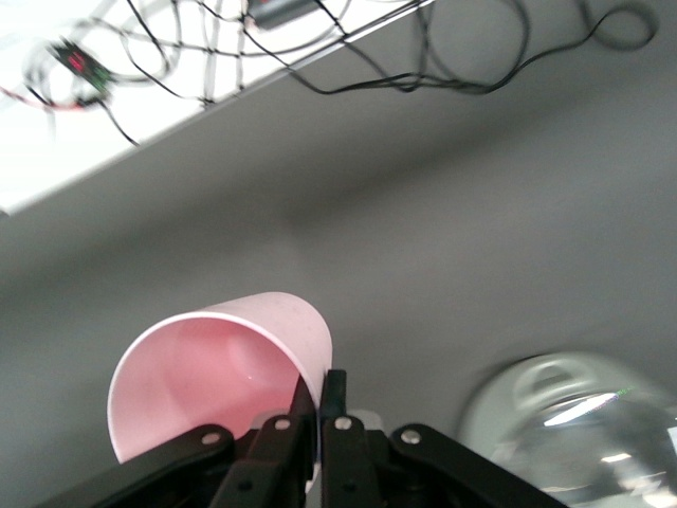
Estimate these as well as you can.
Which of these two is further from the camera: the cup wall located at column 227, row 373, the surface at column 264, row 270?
The surface at column 264, row 270
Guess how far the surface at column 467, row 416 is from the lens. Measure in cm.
54.9 cm
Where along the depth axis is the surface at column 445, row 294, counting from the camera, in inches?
21.3 in
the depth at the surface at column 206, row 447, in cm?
10.7 cm
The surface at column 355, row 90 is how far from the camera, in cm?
53.5 cm
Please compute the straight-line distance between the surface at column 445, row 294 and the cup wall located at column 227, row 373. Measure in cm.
38.8 cm
